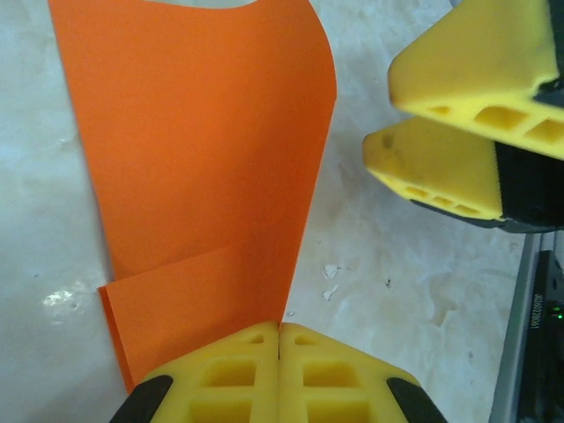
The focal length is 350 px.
Prompt: I want to know the distance between the gripper fingertips and the paper plane located at (203, 159). (Unit: cm) Use a full sentence.
Response: The distance from the fingertips to the paper plane located at (203, 159) is 7.2 centimetres.

